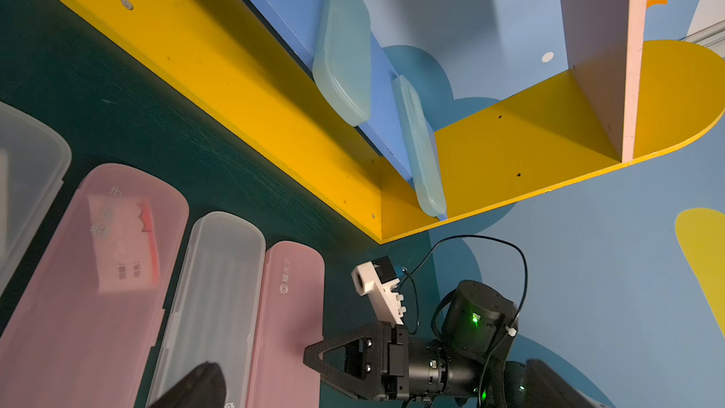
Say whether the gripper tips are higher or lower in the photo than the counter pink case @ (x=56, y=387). Higher.
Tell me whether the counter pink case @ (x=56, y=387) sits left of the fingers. Yes.
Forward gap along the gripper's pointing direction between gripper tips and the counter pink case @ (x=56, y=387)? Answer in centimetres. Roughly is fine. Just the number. 5
